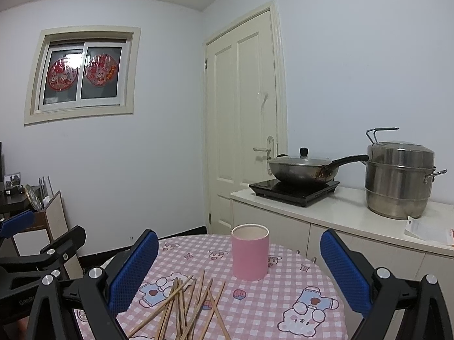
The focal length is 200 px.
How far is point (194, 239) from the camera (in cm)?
58.8
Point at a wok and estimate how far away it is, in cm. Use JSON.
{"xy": [301, 170], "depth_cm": 72.6}
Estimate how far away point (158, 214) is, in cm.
170.4
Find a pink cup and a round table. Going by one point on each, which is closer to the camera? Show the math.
Pink cup: pixel (249, 251), depth ≈ 37.8 cm
Round table: pixel (304, 338), depth ≈ 22.2 cm
Comparison: 22.2 < 37.8
Closer: round table
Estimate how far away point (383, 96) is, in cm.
71.0
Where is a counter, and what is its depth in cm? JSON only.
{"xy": [347, 209], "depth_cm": 62.3}
